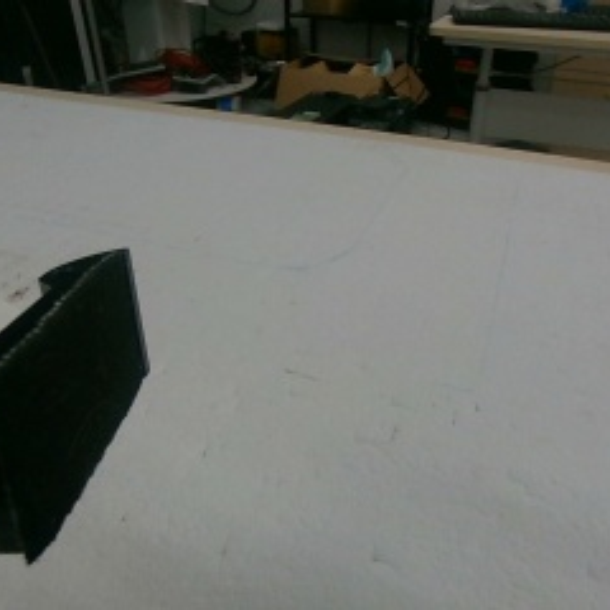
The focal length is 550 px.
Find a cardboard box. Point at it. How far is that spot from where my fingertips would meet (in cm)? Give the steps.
Where the fingertips would meet: at (386, 336), depth ~ 11.2 cm
Cardboard box: at (313, 74), depth ~ 238.5 cm
Ahead = object depth - fingertip depth = 238.5 - 11.2 = 227.3 cm
Right of the fingertips ~ -13.3 cm
Down from the fingertips ~ -99.8 cm
Straight-line distance = sqrt(ahead**2 + right**2 + down**2) = sqrt(227.3**2 + (-13.3)**2 + (-99.8)**2) = 248.6 cm
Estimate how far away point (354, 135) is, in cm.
43.2
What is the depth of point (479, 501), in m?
0.153
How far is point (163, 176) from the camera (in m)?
0.348
